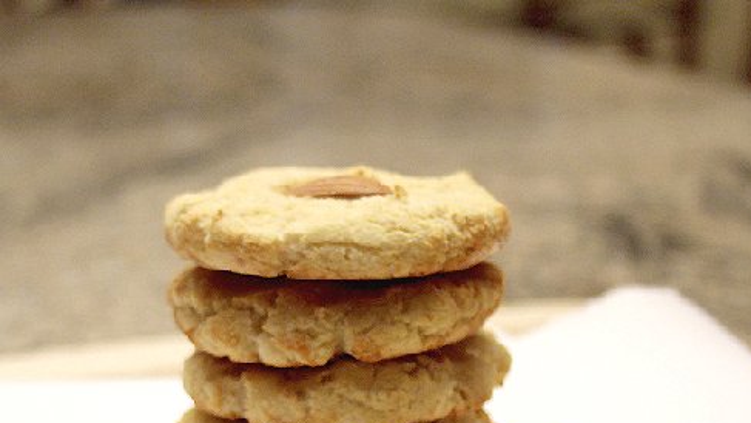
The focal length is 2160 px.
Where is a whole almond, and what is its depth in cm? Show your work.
Pixel: (340, 187)
Edges: (289, 189), (390, 189)
Span in the image = 390 - 289 = 101 px
Actual span ≈ 2.0 cm
Distance = focal length * actual span / span in the image = 2160 * 2.0 / 101 = 42.8 cm
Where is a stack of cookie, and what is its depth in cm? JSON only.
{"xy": [329, 348], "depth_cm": 41.2}
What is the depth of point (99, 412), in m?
0.498
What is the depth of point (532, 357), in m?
0.528
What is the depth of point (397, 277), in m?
0.411
